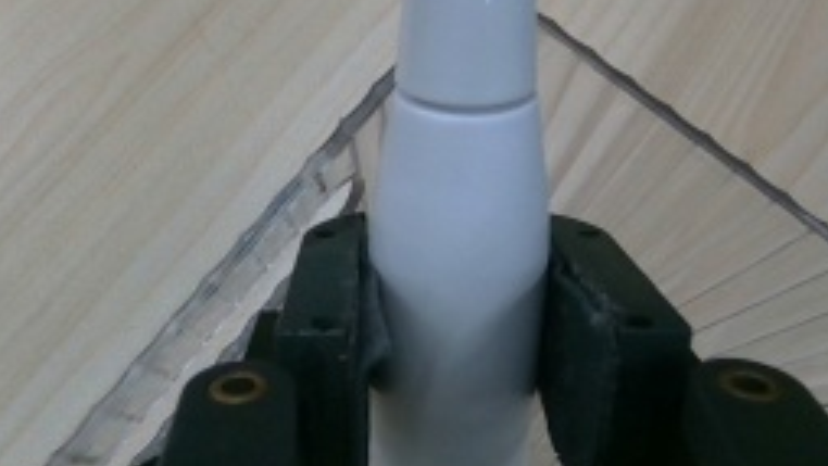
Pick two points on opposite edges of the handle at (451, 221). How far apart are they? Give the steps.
True size ≈ 2.2 cm
Endpoints: (369, 221), (546, 221)
Apparent size = 546 − 369 = 177 px
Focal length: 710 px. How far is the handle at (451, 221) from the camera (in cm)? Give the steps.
Depth = focal length × true size ÷ apparent size = 710 × 2.2 ÷ 177 = 8.8 cm
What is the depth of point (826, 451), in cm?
6.1
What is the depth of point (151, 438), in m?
0.185
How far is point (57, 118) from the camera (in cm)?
21.4
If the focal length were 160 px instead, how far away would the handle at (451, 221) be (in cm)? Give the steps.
Depth = focal length × true size ÷ apparent size = 160 × 2.2 ÷ 177 = 2.0 cm
